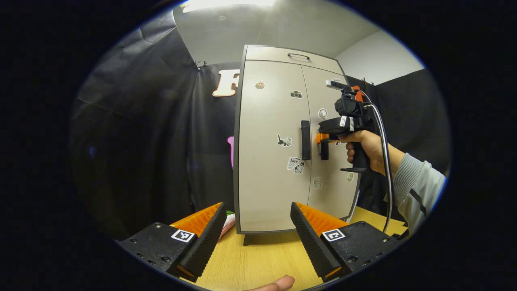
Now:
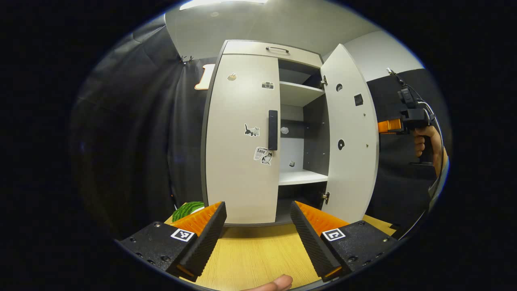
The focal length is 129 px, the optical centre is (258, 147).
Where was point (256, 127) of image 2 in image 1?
[288, 137]
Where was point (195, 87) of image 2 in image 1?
[213, 94]
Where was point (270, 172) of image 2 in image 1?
[302, 181]
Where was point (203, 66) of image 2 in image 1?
[219, 72]
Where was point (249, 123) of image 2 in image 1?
[281, 134]
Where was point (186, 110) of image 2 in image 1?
[205, 117]
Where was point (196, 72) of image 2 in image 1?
[212, 78]
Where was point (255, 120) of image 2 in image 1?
[287, 130]
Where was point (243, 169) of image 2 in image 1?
[276, 179]
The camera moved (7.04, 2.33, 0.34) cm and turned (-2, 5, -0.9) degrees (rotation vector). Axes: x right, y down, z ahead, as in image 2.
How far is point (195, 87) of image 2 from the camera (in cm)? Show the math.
In image 1: (213, 94)
Lens distortion: too large to triangulate
Depth ≈ 74.4 cm
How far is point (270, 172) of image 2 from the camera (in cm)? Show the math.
In image 1: (302, 181)
Lens distortion: too large to triangulate
Depth ≈ 42.6 cm
